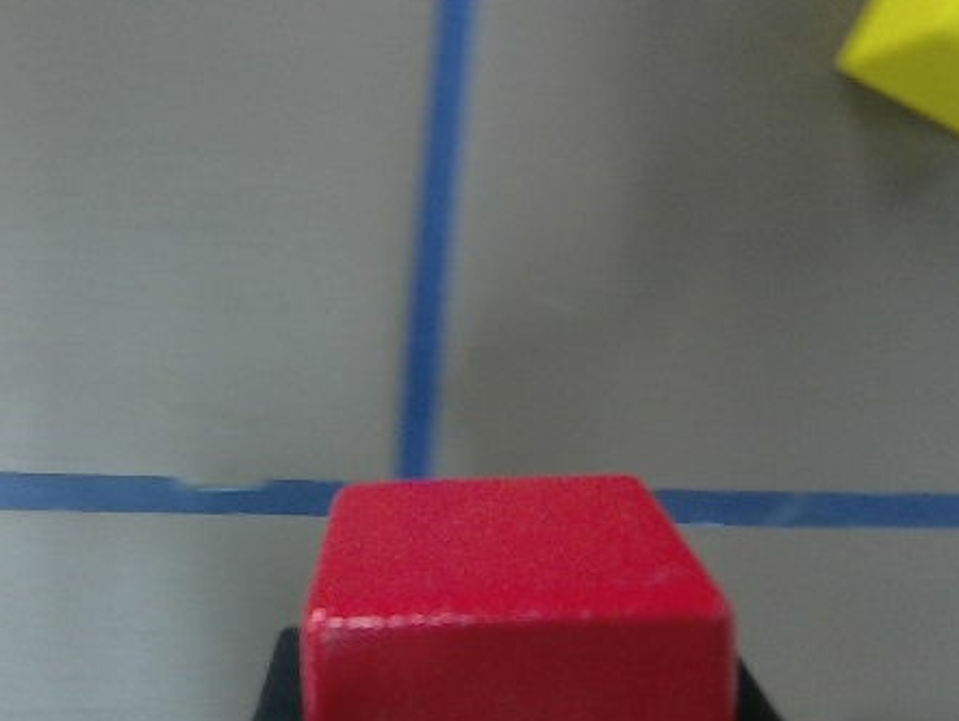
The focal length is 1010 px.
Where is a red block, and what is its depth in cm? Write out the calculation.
Position in the image: (521, 641)
Opposite edges: (302, 655), (734, 655)
Size in the image = 734 - 302 = 432 px
Physical size ≈ 4.9 cm
Depth = focal length · physical size / size in the image = 1010 · 4.9 / 432 = 11.5 cm
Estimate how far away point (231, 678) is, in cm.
27.3
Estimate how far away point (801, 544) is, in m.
0.28
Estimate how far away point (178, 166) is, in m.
0.26
